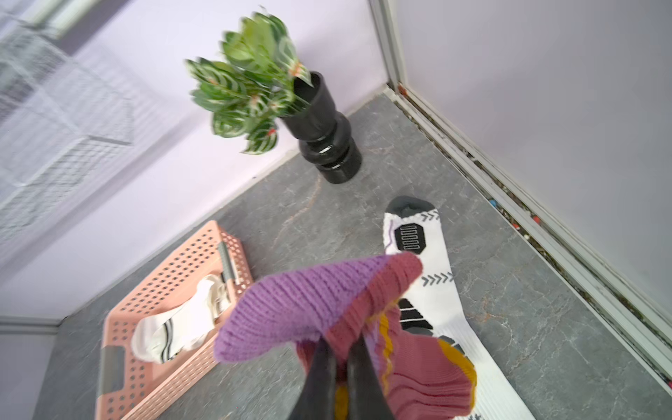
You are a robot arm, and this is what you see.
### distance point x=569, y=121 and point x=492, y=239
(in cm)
15.6 centimeters

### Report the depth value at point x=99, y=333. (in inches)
23.3 inches

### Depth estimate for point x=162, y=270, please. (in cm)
46.3 centimeters

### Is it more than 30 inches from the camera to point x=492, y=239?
No

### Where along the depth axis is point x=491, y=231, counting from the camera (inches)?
13.4 inches

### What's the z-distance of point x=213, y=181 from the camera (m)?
0.582 meters

